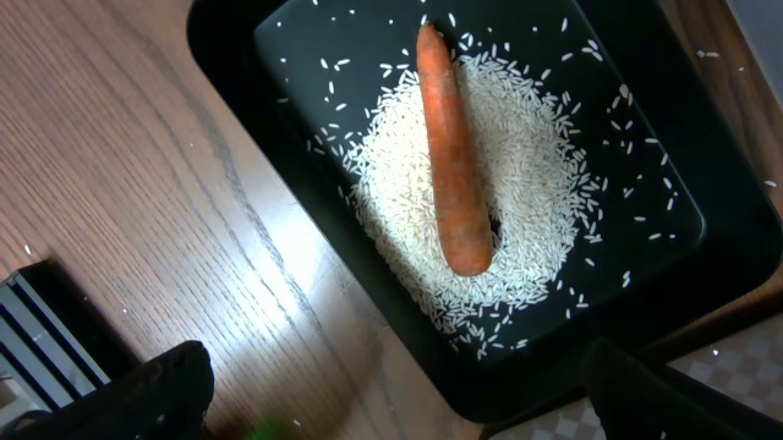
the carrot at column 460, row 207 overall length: 5 inches
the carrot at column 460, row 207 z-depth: 8 inches
